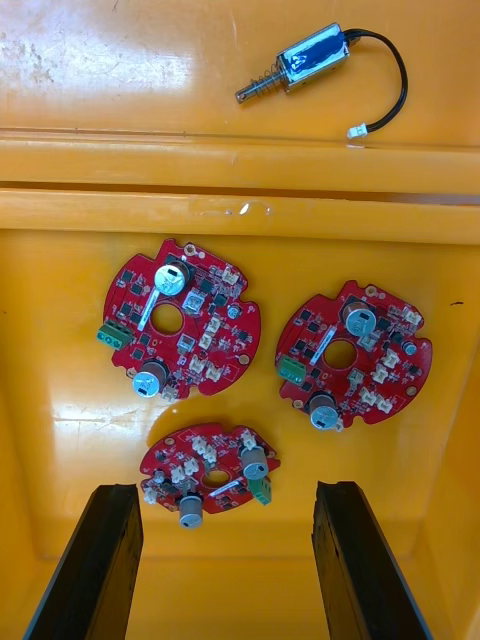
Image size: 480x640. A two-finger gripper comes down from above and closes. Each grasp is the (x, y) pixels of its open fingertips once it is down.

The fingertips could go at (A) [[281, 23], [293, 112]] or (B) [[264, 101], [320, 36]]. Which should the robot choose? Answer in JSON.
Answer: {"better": "A", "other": "too_narrow"}

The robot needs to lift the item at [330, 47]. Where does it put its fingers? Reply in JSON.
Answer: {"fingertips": [[300, 11], [323, 103]]}

